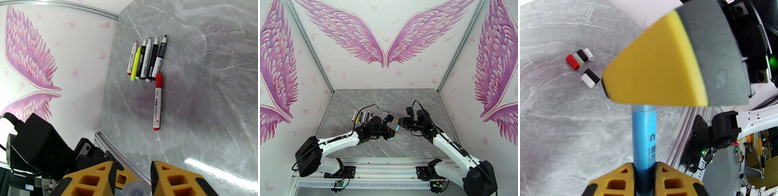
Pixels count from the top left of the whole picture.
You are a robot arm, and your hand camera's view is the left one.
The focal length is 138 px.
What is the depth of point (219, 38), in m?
0.207
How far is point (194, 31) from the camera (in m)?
0.263
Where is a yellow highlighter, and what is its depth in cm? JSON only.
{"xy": [135, 64], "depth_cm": 45.2}
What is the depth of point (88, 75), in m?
0.721
